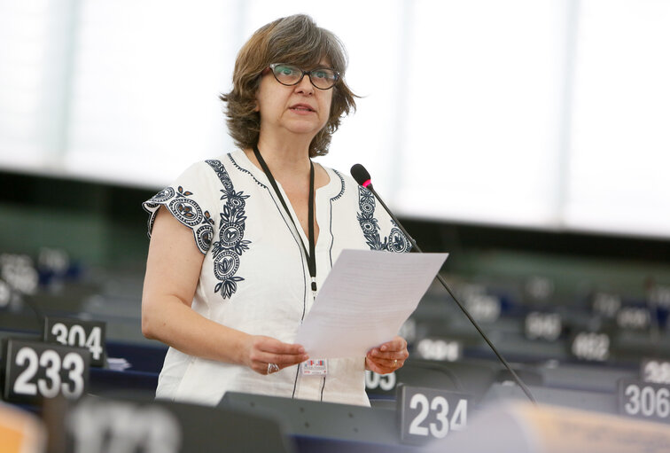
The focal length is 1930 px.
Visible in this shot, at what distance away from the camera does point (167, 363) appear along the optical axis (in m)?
3.85

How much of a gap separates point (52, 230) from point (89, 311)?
952 centimetres

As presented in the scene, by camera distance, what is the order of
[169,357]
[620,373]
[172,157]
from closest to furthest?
1. [169,357]
2. [620,373]
3. [172,157]

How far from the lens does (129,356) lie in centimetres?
554

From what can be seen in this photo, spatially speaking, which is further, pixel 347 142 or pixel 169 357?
pixel 347 142

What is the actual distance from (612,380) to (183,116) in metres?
11.4

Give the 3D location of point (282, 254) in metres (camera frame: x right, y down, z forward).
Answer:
(-0.11, 0.06, 3.85)

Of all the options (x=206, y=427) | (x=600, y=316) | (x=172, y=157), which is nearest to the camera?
(x=206, y=427)

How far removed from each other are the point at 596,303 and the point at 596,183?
2778 mm

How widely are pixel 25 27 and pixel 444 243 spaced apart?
4.81 m

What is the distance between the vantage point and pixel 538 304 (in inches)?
600

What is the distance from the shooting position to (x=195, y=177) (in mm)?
3928

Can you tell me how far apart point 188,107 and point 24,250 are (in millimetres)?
2088

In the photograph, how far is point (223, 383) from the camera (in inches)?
144

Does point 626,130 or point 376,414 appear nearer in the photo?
point 376,414

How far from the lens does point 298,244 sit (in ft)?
12.9

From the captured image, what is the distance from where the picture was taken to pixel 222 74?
17937 mm

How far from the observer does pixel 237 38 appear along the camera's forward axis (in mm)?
18031

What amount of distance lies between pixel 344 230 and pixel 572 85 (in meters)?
14.8

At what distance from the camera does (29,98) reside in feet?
55.8

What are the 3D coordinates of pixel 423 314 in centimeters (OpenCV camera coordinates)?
(56, 56, 1225)

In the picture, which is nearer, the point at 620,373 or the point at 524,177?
the point at 620,373

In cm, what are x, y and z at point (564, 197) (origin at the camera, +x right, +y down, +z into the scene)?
(221, -28, 1862)
